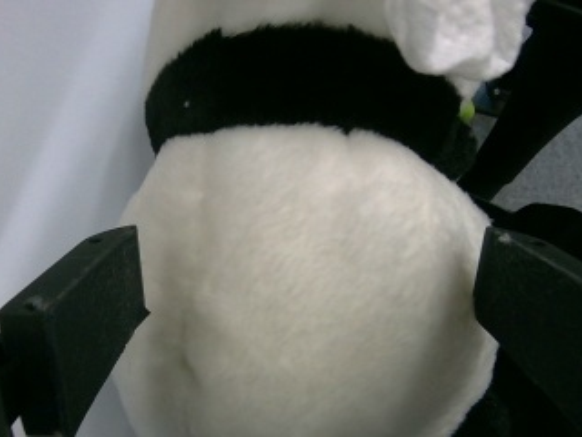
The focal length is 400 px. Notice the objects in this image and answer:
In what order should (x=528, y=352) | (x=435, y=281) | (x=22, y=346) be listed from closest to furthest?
(x=22, y=346) < (x=528, y=352) < (x=435, y=281)

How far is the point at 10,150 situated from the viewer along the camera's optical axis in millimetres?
209

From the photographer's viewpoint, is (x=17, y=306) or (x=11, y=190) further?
(x=11, y=190)

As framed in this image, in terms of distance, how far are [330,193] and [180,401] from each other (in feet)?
0.27

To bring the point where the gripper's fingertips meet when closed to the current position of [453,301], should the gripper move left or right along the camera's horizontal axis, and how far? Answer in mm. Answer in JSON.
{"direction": "right", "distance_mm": 38}

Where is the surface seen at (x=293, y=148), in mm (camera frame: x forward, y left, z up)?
(121, -1, 21)

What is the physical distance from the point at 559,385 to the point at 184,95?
127mm

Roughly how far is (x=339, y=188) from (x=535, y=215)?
1.186 feet

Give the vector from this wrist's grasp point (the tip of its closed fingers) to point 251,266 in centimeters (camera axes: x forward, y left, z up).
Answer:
(0.1, 1.6, -0.7)

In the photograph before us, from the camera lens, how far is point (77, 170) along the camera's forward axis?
0.699 ft

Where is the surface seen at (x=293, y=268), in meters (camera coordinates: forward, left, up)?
(0.114, -0.001, -0.014)

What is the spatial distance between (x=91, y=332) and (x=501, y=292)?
0.289 ft

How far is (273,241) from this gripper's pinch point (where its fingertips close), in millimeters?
10

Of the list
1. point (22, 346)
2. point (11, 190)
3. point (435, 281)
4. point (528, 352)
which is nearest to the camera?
point (22, 346)

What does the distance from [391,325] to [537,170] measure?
134.6 centimetres

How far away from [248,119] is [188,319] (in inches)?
2.59

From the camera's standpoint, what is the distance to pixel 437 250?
0.12 m

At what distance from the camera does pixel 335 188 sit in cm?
11.7

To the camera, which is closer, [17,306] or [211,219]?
[17,306]

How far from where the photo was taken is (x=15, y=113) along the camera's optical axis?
219 mm

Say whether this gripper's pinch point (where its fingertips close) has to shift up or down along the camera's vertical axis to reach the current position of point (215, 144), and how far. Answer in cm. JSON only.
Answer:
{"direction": "up", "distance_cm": 3.1}

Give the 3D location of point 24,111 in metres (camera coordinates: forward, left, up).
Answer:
(0.220, 0.154, 0.062)

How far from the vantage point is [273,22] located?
0.409 ft

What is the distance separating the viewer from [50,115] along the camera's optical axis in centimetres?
22.3

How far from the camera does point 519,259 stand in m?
0.09

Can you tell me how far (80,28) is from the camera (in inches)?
9.96

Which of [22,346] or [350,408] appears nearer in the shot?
[22,346]
